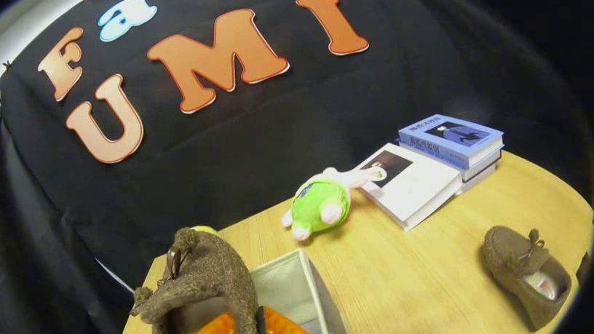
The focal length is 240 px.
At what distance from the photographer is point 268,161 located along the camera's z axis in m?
0.754

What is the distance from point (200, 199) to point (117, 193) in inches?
12.62

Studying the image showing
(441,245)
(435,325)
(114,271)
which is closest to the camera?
(435,325)

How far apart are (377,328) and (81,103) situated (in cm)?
105.7

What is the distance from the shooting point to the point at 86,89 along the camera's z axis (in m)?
0.550

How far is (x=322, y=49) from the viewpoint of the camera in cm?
68.4

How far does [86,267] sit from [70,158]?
0.517 metres

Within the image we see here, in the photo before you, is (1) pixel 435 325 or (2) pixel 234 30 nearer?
(1) pixel 435 325

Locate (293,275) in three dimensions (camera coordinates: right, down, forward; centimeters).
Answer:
(0.0, 13.3, 23.3)

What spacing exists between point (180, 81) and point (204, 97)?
0.096 meters

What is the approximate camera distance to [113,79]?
22.37 inches

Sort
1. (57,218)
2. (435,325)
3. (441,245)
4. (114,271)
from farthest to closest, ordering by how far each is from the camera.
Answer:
(114,271)
(57,218)
(441,245)
(435,325)

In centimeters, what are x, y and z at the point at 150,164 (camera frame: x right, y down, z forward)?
(-47.2, -2.9, 67.7)

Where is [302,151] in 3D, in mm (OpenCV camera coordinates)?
(19, -57, 767)

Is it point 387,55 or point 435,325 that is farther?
point 387,55

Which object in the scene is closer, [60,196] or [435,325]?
[435,325]

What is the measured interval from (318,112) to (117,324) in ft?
4.109

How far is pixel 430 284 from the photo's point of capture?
0.921 feet

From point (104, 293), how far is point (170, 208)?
0.560m

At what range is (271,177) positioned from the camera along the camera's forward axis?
77.1 cm

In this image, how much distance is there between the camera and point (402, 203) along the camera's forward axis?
443 mm

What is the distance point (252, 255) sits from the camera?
517 millimetres

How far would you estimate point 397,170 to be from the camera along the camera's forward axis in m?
0.539
